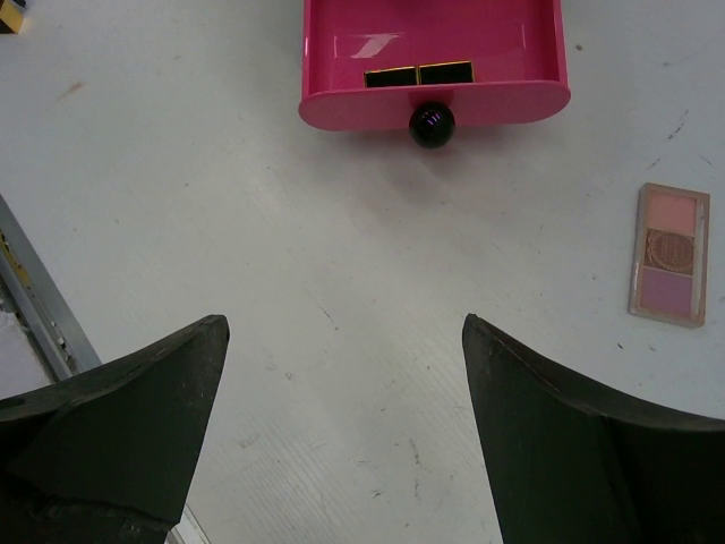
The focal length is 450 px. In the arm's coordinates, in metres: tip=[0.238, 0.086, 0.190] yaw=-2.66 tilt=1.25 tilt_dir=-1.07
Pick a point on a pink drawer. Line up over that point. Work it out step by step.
Pink drawer: at (340, 110)
Spot straight below the gripper: (369, 390)
Gap right in the image ≈ -0.016 m
Gap up in the image ≈ 0.175 m
Image right, in the arm's axes = (cos(yaw), sin(yaw)) = (cos(-2.66), sin(-2.66)) = (-0.886, -0.463)
Image up, in the arm's axes = (-sin(yaw), cos(yaw)) = (0.463, -0.886)
Move = gap right × image right + gap up × image up = -0.016 × (-0.886, -0.463) + 0.175 × (0.463, -0.886) = (0.095, -0.148) m
Target = tip + move = (0.238, 0.086) + (0.095, -0.148) = (0.333, -0.062) m
Distance to move = √(0.095² + (-0.148)²) = 0.176 m
Lined up to begin with (within 0.02 m)? 0.176 ≥ 0.02, so no
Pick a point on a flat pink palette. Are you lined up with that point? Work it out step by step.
Flat pink palette: at (671, 254)
Spot straight below the gripper: (369, 390)
Gap right in the image ≈ 0.221 m
Gap up in the image ≈ 0.092 m
Image right, in the arm's axes = (cos(yaw), sin(yaw)) = (cos(-2.66), sin(-2.66)) = (-0.886, -0.463)
Image up, in the arm's axes = (-sin(yaw), cos(yaw)) = (0.463, -0.886)
Move = gap right × image right + gap up × image up = 0.221 × (-0.886, -0.463) + 0.092 × (0.463, -0.886) = (-0.153, -0.184) m
Target = tip + move = (0.238, 0.086) + (-0.153, -0.184) = (0.085, -0.098) m
Distance to move = √((-0.153)² + (-0.184)²) = 0.239 m
Lined up (within 0.02 m)? 0.239 ≥ 0.02, so no
